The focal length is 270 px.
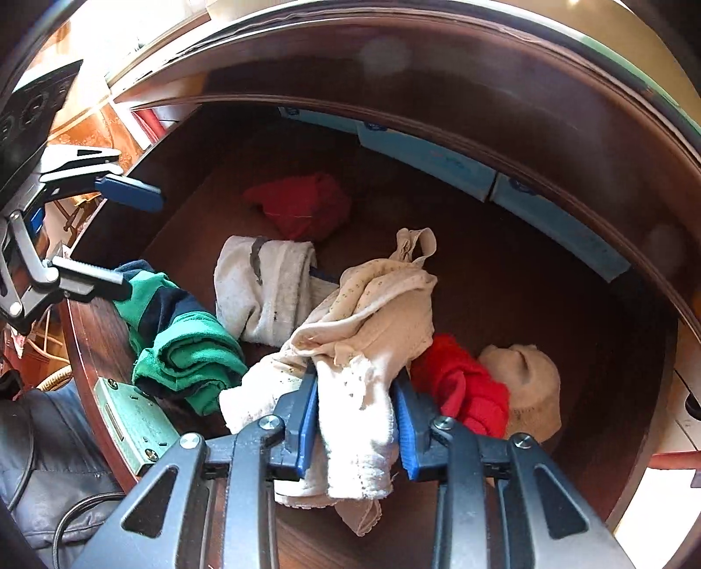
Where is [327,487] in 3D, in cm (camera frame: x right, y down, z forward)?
(-0.9, 6.7, 8.0)

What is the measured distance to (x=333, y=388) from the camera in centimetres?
9.2

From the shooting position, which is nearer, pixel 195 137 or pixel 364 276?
pixel 364 276

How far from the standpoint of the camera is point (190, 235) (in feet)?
0.64

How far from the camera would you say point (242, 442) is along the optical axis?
0.07 m

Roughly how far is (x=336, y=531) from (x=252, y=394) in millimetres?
99

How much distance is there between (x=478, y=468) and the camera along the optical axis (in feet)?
0.18

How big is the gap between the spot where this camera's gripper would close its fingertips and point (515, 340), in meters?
0.10

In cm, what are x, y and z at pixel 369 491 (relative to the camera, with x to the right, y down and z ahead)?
(0.5, 6.3, 7.4)

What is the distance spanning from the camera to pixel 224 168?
219 millimetres

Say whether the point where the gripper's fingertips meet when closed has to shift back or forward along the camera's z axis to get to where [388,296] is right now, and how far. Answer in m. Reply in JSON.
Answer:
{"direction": "back", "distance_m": 0.025}

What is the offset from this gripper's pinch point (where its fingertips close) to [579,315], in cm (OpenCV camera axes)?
(15.6, -2.7, 0.9)

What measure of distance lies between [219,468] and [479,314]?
0.489 ft

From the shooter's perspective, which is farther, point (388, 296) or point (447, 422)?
point (388, 296)

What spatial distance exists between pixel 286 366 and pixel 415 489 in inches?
3.78

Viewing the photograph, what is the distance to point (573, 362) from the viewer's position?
0.13 metres

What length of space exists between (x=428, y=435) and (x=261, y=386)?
68 millimetres

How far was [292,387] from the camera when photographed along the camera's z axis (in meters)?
0.10

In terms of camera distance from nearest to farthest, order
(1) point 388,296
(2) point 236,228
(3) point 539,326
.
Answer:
(1) point 388,296
(3) point 539,326
(2) point 236,228

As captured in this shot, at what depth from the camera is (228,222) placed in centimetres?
19.4

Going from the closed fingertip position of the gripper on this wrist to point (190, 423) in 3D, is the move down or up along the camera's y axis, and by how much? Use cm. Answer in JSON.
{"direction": "down", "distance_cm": 4.5}

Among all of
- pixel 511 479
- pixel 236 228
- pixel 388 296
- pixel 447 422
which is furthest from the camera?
pixel 236 228

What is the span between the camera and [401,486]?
0.12 metres

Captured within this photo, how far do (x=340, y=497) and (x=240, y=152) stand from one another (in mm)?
288

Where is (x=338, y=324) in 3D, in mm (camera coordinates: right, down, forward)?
(-6, 8, 101)

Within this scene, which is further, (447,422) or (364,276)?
(364,276)

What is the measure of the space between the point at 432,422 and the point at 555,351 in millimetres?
118
